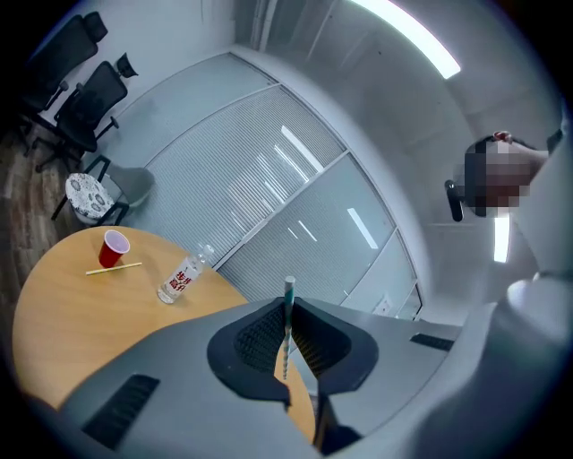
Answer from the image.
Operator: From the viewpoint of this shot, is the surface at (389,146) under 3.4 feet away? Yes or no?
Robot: No
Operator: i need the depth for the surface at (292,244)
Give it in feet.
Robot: 3.6
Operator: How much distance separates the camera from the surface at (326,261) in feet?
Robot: 3.9
